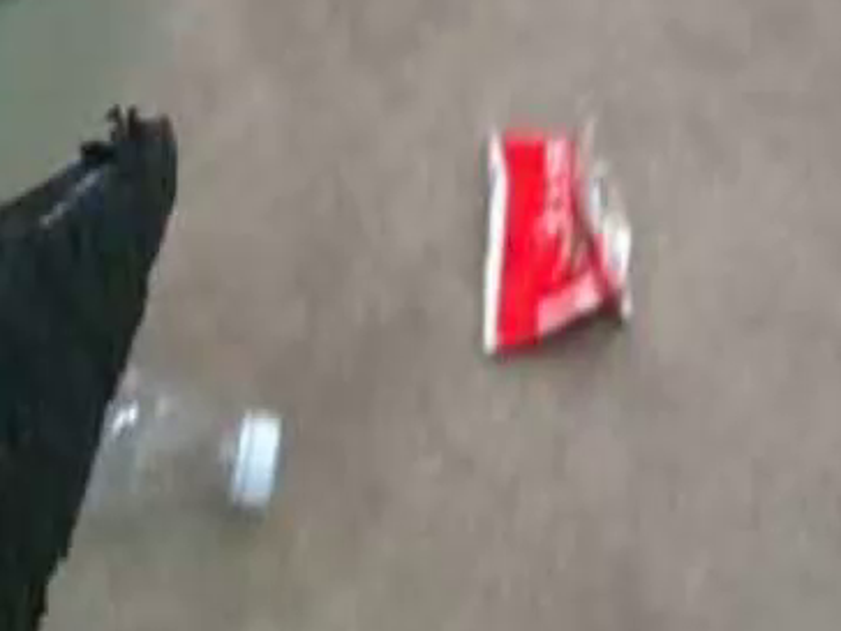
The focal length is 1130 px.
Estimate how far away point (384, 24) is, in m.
0.87
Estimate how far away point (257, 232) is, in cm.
67.5
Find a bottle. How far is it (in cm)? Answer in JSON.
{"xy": [167, 440], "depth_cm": 54.4}
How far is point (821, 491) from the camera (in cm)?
65.6
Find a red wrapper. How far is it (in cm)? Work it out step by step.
Position in the image: (560, 232)
Edge pixels: (488, 243), (629, 243)
Size in the image = 629 − 488 = 141 px
Real size ≈ 9.4 cm
Depth = focal length × real size ÷ size in the image = 1130 × 9.4 ÷ 141 = 75.3 cm
